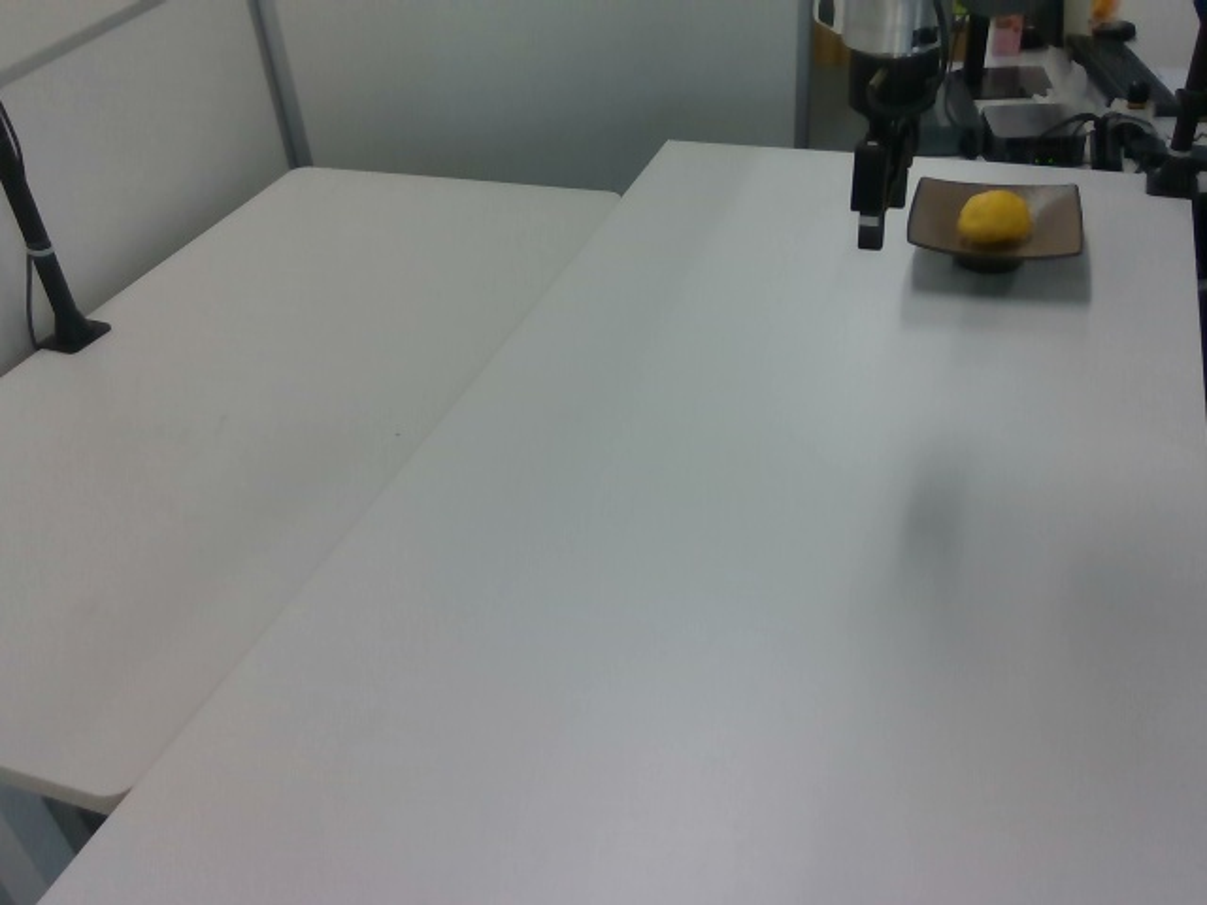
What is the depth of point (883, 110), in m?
0.97
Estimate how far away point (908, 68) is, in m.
0.94
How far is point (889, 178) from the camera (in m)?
1.00
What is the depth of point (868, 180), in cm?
97.2
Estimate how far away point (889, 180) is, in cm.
99.7
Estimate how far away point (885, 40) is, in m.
0.93
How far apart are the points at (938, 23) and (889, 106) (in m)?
0.07
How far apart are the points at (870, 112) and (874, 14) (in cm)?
8.3
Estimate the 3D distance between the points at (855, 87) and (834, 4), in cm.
7.3
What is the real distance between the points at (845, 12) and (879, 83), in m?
0.07
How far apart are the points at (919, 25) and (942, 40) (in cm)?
3.1
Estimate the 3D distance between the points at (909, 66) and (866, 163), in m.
0.08
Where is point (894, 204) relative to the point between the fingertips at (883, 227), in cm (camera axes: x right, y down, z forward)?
1.8, -2.7, 2.9
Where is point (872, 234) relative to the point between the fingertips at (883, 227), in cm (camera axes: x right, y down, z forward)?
-2.3, 1.7, -5.2
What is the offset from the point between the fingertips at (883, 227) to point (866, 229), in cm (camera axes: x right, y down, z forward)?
-2.8, 1.2, -5.3
